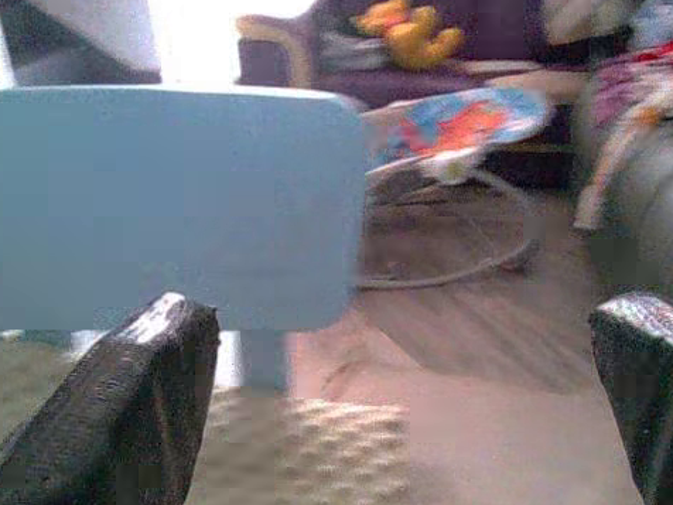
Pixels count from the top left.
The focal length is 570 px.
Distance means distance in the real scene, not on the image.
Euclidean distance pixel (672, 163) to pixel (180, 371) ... 998 mm
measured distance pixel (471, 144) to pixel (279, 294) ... 1020 mm
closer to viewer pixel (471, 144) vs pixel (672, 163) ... Pixel (672, 163)
